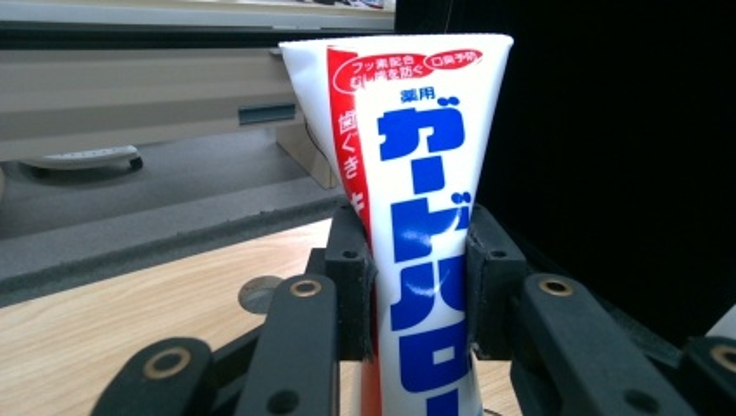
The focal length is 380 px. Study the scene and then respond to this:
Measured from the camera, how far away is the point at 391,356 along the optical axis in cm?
8.6

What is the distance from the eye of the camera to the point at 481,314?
80 mm

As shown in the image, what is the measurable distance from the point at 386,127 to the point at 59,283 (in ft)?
4.48

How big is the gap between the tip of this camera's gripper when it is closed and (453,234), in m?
0.03

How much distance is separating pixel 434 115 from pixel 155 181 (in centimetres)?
176.0

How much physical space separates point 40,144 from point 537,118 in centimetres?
145.5

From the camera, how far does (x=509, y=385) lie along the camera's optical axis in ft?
0.99

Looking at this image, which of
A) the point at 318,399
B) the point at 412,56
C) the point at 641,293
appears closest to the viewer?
the point at 318,399

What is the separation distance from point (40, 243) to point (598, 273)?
1.75 meters

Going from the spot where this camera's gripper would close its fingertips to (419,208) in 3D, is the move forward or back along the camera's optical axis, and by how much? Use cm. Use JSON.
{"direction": "back", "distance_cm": 2.9}

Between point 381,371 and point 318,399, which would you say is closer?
point 318,399

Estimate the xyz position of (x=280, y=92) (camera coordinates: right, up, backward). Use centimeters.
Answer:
(-31.5, 41.3, -134.2)

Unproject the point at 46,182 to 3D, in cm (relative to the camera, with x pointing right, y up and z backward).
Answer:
(-128.6, 10.1, -148.9)

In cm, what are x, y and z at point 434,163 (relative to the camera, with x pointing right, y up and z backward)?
(1.5, 1.0, -8.4)

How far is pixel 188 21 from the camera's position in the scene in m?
1.03

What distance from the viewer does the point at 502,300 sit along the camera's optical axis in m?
0.08

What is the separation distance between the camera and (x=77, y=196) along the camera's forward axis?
1433mm

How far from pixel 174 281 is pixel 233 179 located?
1.38 metres

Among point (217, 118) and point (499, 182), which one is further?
point (499, 182)

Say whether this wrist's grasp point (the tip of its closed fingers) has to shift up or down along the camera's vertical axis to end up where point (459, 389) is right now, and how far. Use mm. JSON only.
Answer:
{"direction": "down", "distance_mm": 35}

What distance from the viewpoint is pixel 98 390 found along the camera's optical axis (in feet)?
0.87

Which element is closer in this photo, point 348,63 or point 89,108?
point 348,63

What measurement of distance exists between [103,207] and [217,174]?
0.45 metres

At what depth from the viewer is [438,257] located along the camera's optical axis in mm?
86

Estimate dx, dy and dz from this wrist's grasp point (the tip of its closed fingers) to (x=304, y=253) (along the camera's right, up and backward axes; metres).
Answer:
(-0.079, -0.042, -0.297)

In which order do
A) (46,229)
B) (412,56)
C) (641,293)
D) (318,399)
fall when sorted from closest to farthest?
(318,399) → (412,56) → (641,293) → (46,229)

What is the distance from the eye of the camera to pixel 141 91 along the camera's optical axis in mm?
1109
